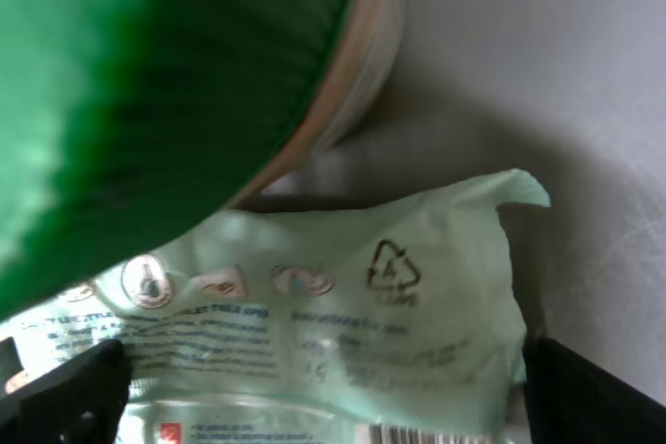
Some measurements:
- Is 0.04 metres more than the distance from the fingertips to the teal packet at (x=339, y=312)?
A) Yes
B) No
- A)
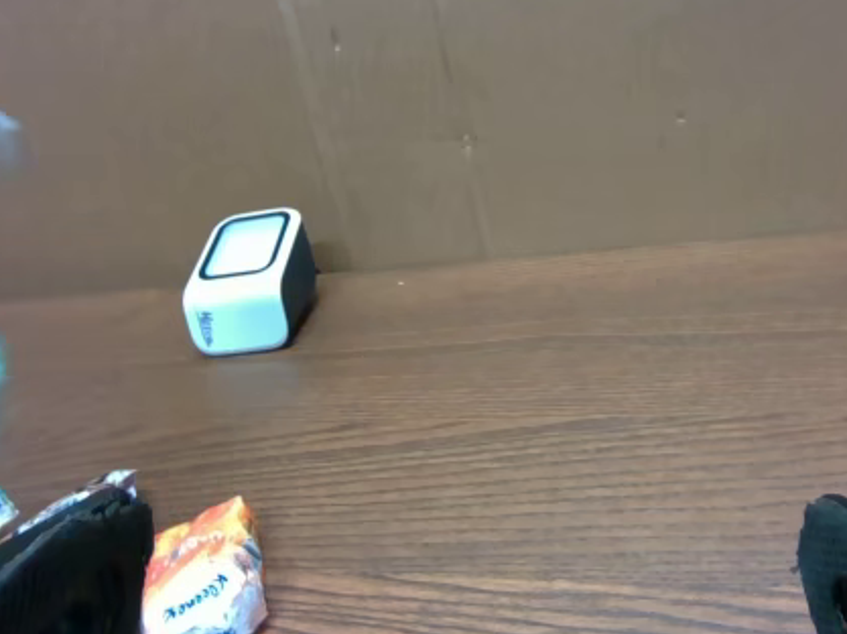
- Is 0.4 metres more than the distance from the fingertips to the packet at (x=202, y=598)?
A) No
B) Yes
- B)
